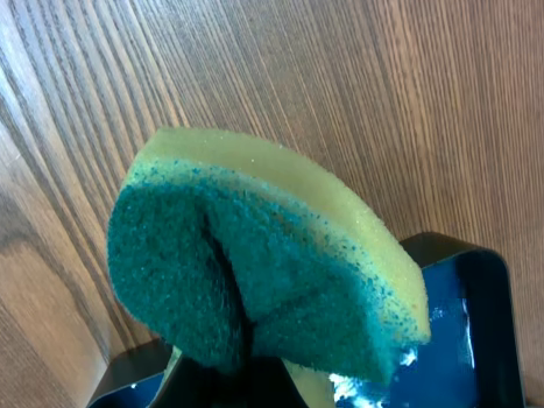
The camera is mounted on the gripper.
Question: Would you mind estimating how wide the sponge is, in inches? Leave out the unit.
Answer: 1.8

Question: The sponge — how long is it, in inches? Leave out the unit.
Answer: 2.6

Question: Depth of the sponge from the viewer, in inches? Leave out the unit.
Answer: 2.9

